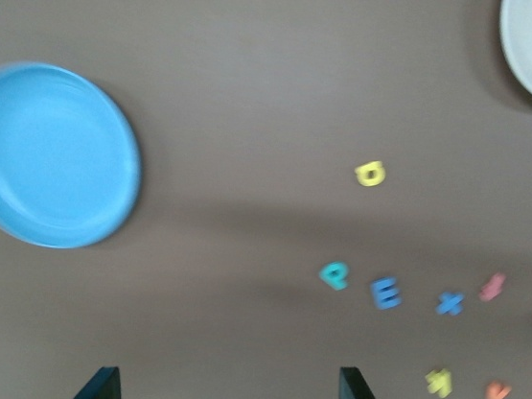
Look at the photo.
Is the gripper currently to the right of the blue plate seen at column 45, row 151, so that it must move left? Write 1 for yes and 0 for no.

1

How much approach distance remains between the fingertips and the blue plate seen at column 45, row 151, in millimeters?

266mm

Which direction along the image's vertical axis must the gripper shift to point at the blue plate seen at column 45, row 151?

up

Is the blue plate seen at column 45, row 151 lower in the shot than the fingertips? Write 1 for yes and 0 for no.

0

